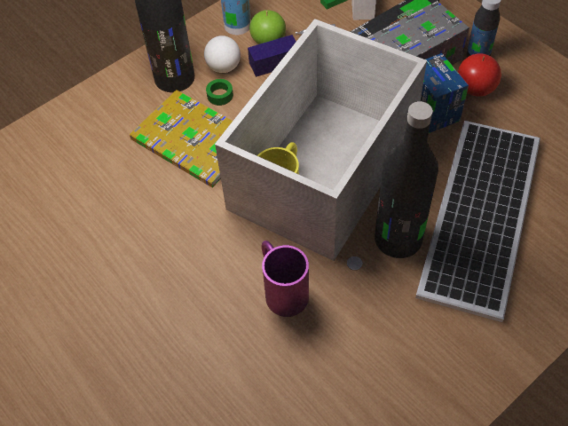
[request] What's the depth to the spot at (460,32)?
[reply] 1.36 meters
[request] How far does the camera sit from the box at (443,92)?
[reply] 1.26 meters
[request] Is the distance from the camera to the block at (269,54) greater than the distance to the keyboard at (480,222)? True or false?
[reply] true
[request] Give me the range from the camera to the spot at (477,113).
[reply] 1.35 meters
